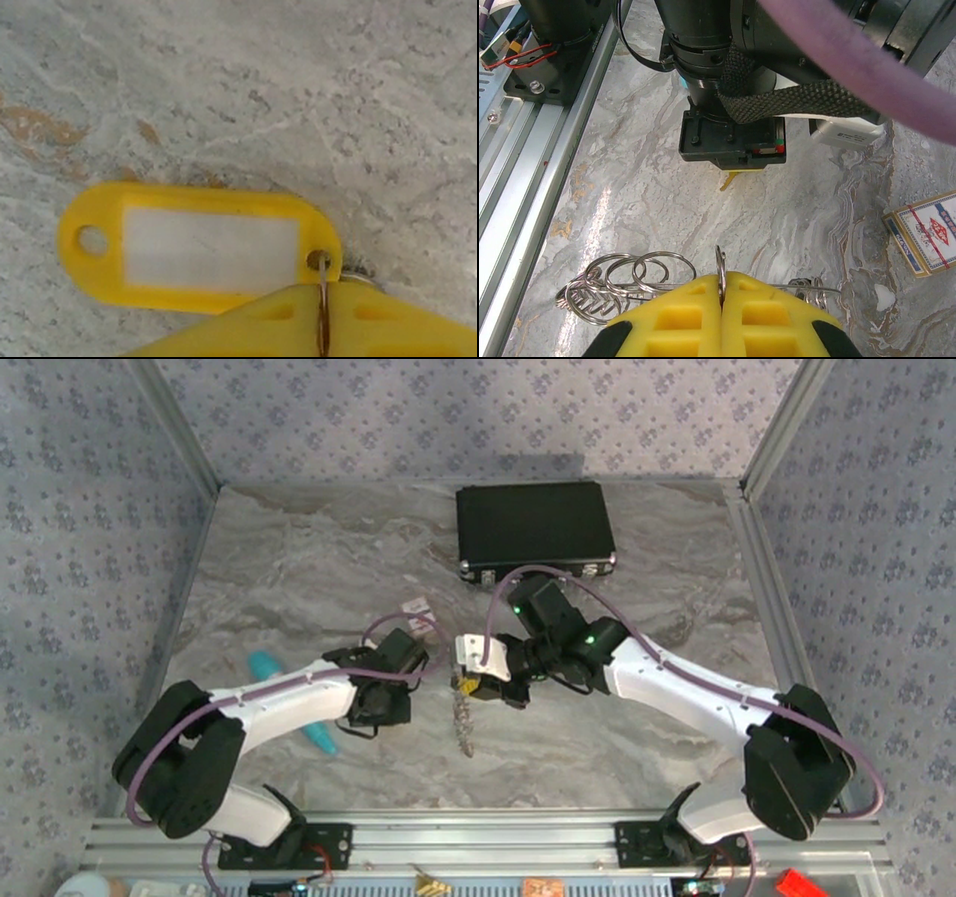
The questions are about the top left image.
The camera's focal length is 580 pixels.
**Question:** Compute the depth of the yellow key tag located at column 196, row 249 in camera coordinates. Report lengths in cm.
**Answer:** about 9.9 centimetres

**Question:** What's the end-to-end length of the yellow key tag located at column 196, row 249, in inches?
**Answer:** about 1.9 inches

